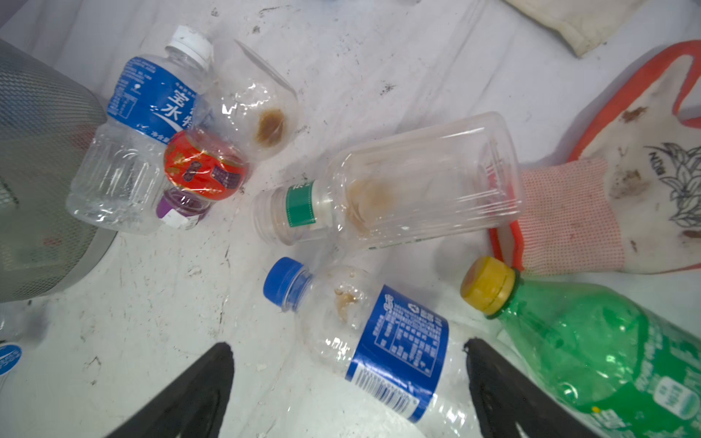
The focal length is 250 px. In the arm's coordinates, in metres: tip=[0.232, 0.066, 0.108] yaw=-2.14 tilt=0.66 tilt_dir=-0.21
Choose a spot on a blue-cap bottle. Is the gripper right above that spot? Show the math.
Blue-cap bottle: pixel (398, 341)
Where the gripper would land: (364, 321)
Gap right in the picture ≈ 0.018 m
Gap up in the picture ≈ -0.008 m
Picture right, in the arm's axes = (cos(yaw), sin(yaw)) = (cos(-2.14), sin(-2.14)) = (-0.539, -0.842)
Picture up, in the arm's axes = (-sin(yaw), cos(yaw)) = (0.842, -0.539)
Move = gap right * picture right + gap up * picture up = 0.018 * (-0.539, -0.842) + (-0.008) * (0.842, -0.539) = (-0.016, -0.011) m
New position = tip + move = (0.232, 0.066) + (-0.016, -0.011) = (0.216, 0.055) m
Length of the move = sqrt((-0.016)^2 + (-0.011)^2) = 0.019 m
Lined up (within 0.02 m)? 0.019 < 0.02, so yes
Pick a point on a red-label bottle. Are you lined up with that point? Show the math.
Red-label bottle: pixel (205, 167)
Where the gripper would land: (364, 321)
Gap right in the picture ≈ -0.116 m
Gap up in the picture ≈ 0.093 m
Picture right, in the arm's axes = (cos(yaw), sin(yaw)) = (cos(-2.14), sin(-2.14)) = (-0.539, -0.842)
Picture up, in the arm's axes = (-sin(yaw), cos(yaw)) = (0.842, -0.539)
Move = gap right * picture right + gap up * picture up = -0.116 * (-0.539, -0.842) + 0.093 * (0.842, -0.539) = (0.141, 0.048) m
New position = tip + move = (0.232, 0.066) + (0.141, 0.048) = (0.373, 0.114) m
Length of the move = sqrt(0.141^2 + 0.048^2) = 0.149 m
Lined up (within 0.02 m)? 0.149 >= 0.02, so no
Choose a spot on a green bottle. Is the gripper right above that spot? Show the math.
Green bottle: pixel (588, 349)
Where the gripper would land: (364, 321)
Gap right in the picture ≈ 0.107 m
Gap up in the picture ≈ -0.008 m
Picture right, in the arm's axes = (cos(yaw), sin(yaw)) = (cos(-2.14), sin(-2.14)) = (-0.539, -0.842)
Picture up, in the arm's axes = (-sin(yaw), cos(yaw)) = (0.842, -0.539)
Move = gap right * picture right + gap up * picture up = 0.107 * (-0.539, -0.842) + (-0.008) * (0.842, -0.539) = (-0.064, -0.086) m
New position = tip + move = (0.232, 0.066) + (-0.064, -0.086) = (0.168, -0.020) m
Length of the move = sqrt((-0.064)^2 + (-0.086)^2) = 0.107 m
Lined up (within 0.02 m)? 0.107 >= 0.02, so no
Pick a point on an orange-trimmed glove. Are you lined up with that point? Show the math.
Orange-trimmed glove: pixel (625, 171)
Where the gripper would land: (364, 321)
Gap right in the picture ≈ 0.157 m
Gap up in the picture ≈ 0.081 m
Picture right, in the arm's axes = (cos(yaw), sin(yaw)) = (cos(-2.14), sin(-2.14)) = (-0.539, -0.842)
Picture up, in the arm's axes = (-sin(yaw), cos(yaw)) = (0.842, -0.539)
Move = gap right * picture right + gap up * picture up = 0.157 * (-0.539, -0.842) + 0.081 * (0.842, -0.539) = (-0.016, -0.176) m
New position = tip + move = (0.232, 0.066) + (-0.016, -0.176) = (0.216, -0.110) m
Length of the move = sqrt((-0.016)^2 + (-0.176)^2) = 0.177 m
Lined up (within 0.02 m)? 0.177 >= 0.02, so no
